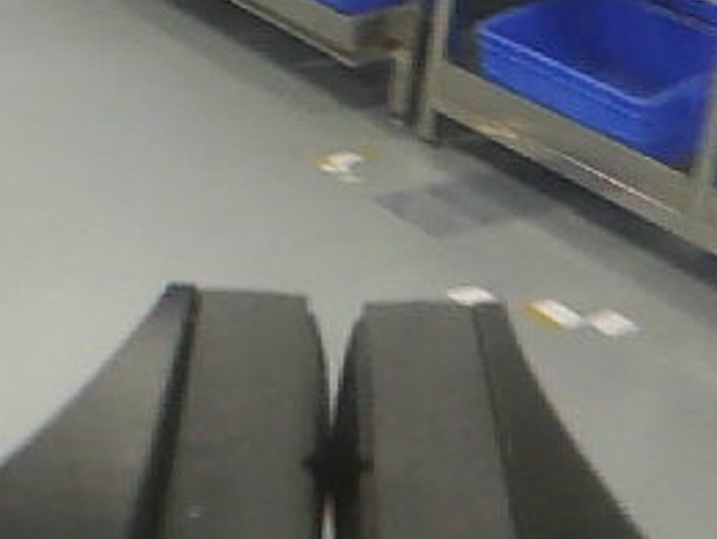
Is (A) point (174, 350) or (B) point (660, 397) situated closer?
(A) point (174, 350)

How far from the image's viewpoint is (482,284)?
7.025ft

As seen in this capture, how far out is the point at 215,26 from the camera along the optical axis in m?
3.041

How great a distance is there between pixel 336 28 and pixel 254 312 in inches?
99.04

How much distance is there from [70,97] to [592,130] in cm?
99.6

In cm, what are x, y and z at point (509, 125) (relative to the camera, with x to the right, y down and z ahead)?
(26.6, -25.2, 240.8)

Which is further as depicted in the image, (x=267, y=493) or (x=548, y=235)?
(x=548, y=235)

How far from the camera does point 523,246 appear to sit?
2.252 metres

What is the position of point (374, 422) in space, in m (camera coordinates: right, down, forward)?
(0.001, 0.010, 0.095)

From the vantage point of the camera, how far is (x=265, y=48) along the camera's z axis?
2.943 meters

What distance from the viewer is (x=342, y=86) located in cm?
279.0

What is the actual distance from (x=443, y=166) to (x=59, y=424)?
2.426 m

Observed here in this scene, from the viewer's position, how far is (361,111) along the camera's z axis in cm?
269.4

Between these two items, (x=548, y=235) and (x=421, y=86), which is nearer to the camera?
(x=548, y=235)

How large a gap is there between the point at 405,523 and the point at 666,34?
248.6cm

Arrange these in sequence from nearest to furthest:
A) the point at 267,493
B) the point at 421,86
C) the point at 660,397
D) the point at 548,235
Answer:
the point at 267,493
the point at 660,397
the point at 548,235
the point at 421,86

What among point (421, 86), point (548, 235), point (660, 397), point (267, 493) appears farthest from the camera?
point (421, 86)

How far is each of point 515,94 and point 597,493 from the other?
2.336 m

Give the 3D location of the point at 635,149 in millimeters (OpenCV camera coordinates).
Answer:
(446, -192, 2218)

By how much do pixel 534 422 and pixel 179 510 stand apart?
0.026 meters

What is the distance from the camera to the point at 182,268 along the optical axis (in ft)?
6.811

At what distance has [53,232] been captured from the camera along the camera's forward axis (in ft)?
6.963

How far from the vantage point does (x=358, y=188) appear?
237.9cm
